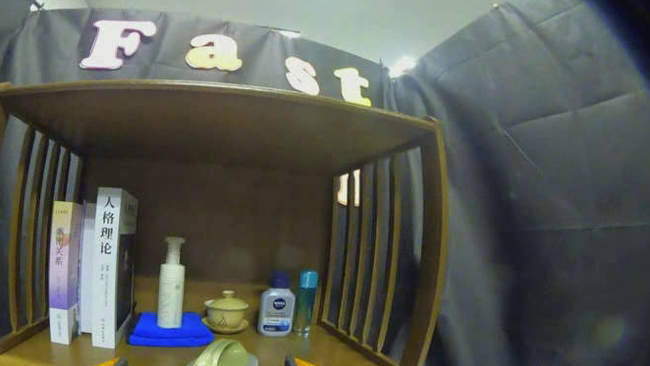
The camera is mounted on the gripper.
Prompt: Along the viewing direction, how far away is the white lotion bottle at 276,304?
[1] 101.2 centimetres [2] 200.7 centimetres [3] 51.0 centimetres
Response: 3

Prompt: Depth of the folded blue cloth at 179,337 from the viewer?
[1] 15.4 centimetres [2] 60.9 centimetres [3] 24.4 centimetres [4] 38.5 centimetres
Response: 4

Prompt: The tall pale pump bottle at 170,285 is how far from the camera?
[1] 44.4 centimetres [2] 73.3 centimetres [3] 16.3 centimetres [4] 26.9 centimetres
Response: 1

Prompt: need distance the tall pale pump bottle at 170,285 to the folded blue cloth at 179,337
[1] 19.1 centimetres [2] 10.2 centimetres
Response: 2

Prompt: The small lidded tea cup at 227,312 is how far from the camera?
[1] 47.7 centimetres [2] 66.9 centimetres
Response: 1

Prompt: Out of the spot at 26,112 and the spot at 349,253, which is closer in?
[1] the spot at 349,253 [2] the spot at 26,112
Response: 2

Prompt: Which is farther away in this picture, the wooden cabinet at 207,263 or the spot at 339,195?
[1] the spot at 339,195 [2] the wooden cabinet at 207,263
Response: 1

